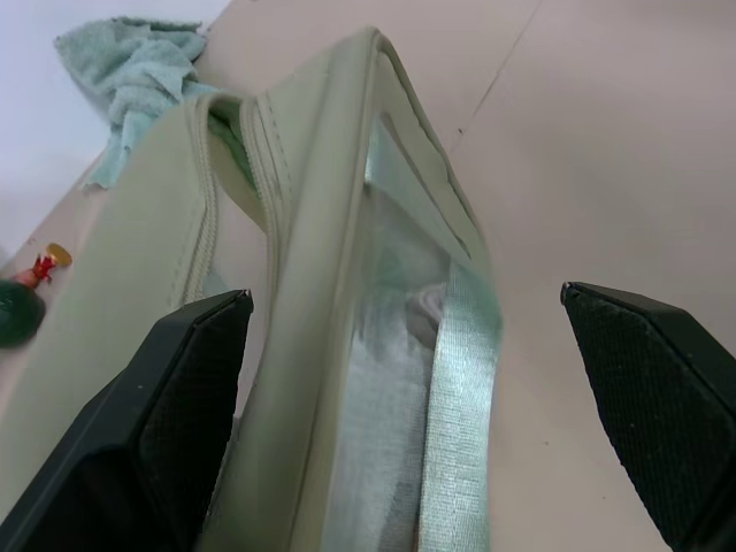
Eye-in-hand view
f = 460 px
Prompt: For the log: distance between pixel x=214, y=376 and the green strap at x=460, y=392? Use a full sentence.
Response: The actual distance between pixel x=214, y=376 and the green strap at x=460, y=392 is close to 126 mm.

Prompt: How far off is the green strap at x=460, y=392 from whoever took this picture? Use a full sentence.
Response: The depth at the green strap at x=460, y=392 is 182 mm.

Prompt: please estimate depth for pixel x=345, y=303
Use a full sentence.
Response: From the viewpoint of this photo, pixel x=345, y=303 is 98 mm away.

Prompt: For this image, determine the depth of pixel x=214, y=376. Use a full sentence.
Response: Judging by eye, pixel x=214, y=376 is 77 mm from the camera.

